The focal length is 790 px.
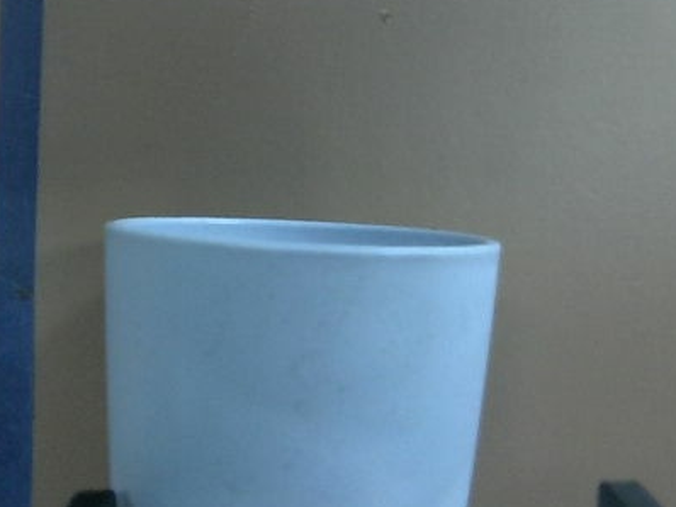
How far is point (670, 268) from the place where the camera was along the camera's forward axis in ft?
0.76

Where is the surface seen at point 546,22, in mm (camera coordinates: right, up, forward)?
(57, 64, 220)

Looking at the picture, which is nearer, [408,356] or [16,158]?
[408,356]

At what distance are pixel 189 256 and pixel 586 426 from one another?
133mm

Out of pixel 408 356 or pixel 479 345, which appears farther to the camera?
pixel 479 345

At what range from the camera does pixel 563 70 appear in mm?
221

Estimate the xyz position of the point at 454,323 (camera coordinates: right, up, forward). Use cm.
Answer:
(2.4, -1.4, 16.5)

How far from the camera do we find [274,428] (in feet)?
0.47

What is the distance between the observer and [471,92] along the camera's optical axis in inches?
8.40

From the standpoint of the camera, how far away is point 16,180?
18.1 centimetres

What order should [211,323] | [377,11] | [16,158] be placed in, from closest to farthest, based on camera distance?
[211,323] → [16,158] → [377,11]

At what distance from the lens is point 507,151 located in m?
0.22

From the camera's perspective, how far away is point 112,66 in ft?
0.61

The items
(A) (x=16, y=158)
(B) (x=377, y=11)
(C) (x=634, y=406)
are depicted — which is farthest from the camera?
(C) (x=634, y=406)

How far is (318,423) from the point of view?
145mm

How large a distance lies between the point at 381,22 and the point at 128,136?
72mm

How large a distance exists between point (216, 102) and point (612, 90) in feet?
0.37

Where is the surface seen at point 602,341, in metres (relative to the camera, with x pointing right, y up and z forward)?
(0.073, -0.024, 0.225)

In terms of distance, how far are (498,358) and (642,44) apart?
0.325ft

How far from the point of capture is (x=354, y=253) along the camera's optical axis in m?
0.14

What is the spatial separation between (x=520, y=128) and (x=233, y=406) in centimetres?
11.9

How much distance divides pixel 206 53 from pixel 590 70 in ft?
0.35

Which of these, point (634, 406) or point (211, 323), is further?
point (634, 406)
